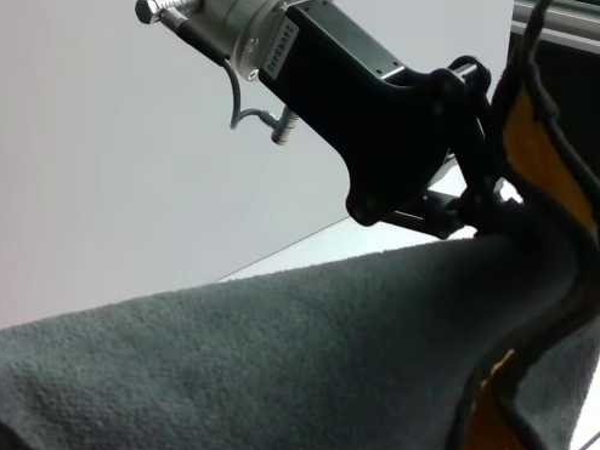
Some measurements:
the spot at pixel (34, 291) further from lens than the spot at pixel (241, 246)
Return JSON.
Answer:
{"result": false}
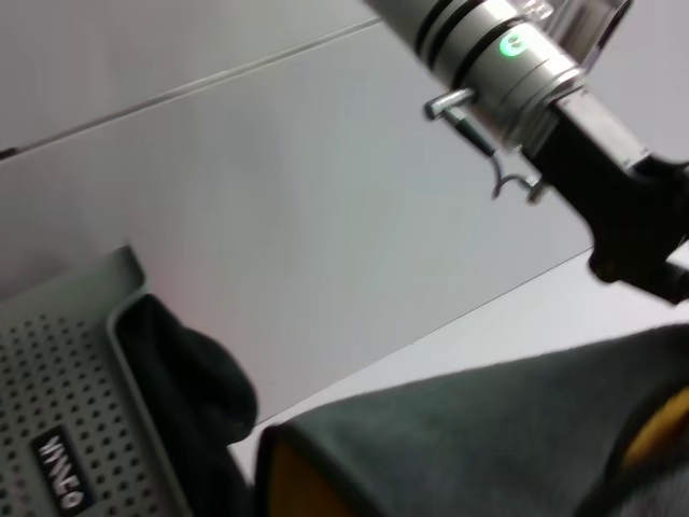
the spot at pixel (187, 163) further from lens than the spot at pixel (222, 377)
Return JSON.
Answer:
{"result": true}
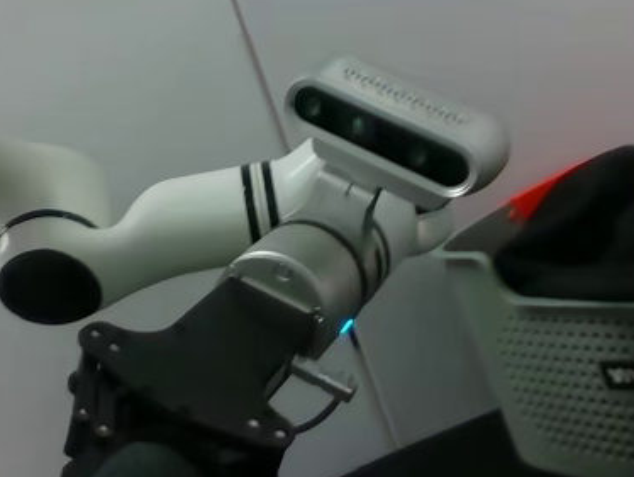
the spot at pixel (39, 243) further from lens than the black bunched cloth at (612, 226)
Return JSON.
Answer:
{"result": false}
